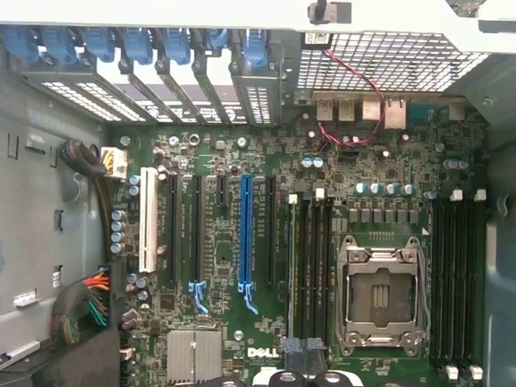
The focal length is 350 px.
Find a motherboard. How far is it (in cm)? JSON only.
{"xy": [258, 238], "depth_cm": 30.5}
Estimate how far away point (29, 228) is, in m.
0.216
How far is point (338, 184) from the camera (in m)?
0.306
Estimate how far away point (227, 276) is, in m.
0.304
